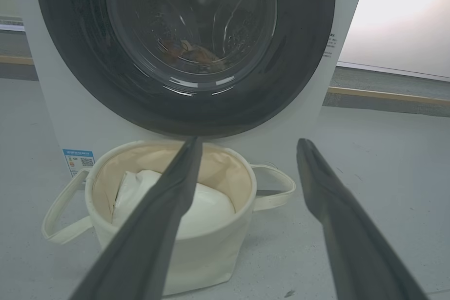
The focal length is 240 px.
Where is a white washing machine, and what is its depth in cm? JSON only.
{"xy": [186, 37], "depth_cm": 49.7}
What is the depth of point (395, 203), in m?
0.79
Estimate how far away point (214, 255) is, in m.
0.45
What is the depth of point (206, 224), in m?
0.52
